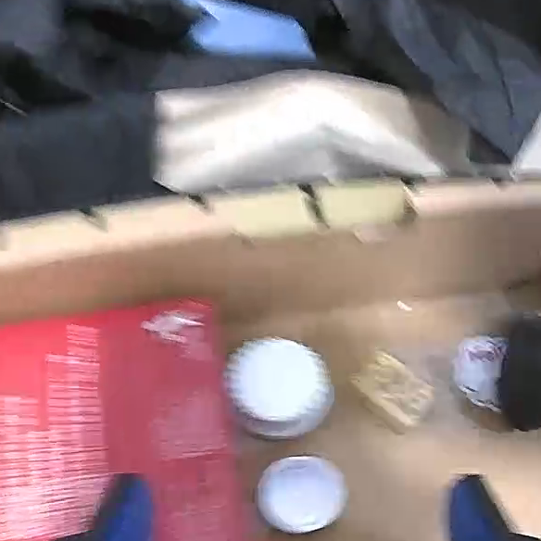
Reading the image from left to right, which do you come to first, the white cap at (303,493) or the red book?
=> the red book
The red book would end up on which side, left or right, if the picture were turned through 180°?
=> right
